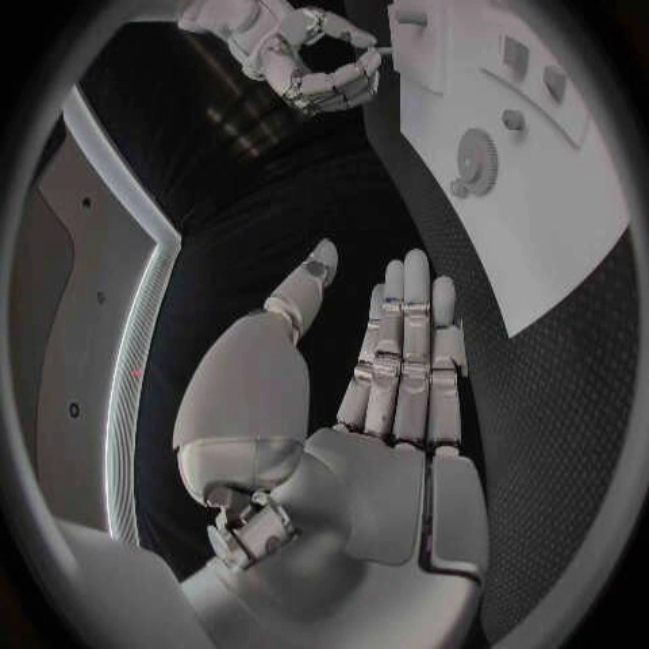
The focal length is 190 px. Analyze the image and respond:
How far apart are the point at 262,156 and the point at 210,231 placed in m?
0.63

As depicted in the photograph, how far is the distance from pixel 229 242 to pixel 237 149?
0.53m

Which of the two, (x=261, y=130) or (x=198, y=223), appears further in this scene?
(x=198, y=223)

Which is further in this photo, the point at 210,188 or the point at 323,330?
the point at 210,188

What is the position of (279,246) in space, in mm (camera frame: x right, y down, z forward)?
(-267, -345, 960)

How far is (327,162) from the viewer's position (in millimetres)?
1079

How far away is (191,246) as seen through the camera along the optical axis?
125.5 cm

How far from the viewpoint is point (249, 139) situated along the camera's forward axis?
0.91m

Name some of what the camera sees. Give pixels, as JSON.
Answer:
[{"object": "board", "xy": [555, 230]}]

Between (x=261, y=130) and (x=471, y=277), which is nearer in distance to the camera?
(x=471, y=277)

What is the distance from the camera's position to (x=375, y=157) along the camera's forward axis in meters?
0.99

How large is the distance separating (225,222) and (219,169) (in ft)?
1.07

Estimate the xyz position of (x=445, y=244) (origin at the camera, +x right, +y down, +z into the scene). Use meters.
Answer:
(0.211, -0.116, 0.279)

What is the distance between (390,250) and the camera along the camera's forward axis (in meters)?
0.79

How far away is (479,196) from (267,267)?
3.091 ft

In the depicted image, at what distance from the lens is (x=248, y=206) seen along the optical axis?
116.3 centimetres

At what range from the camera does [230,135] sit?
0.86m

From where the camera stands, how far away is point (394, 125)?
1.054 ft
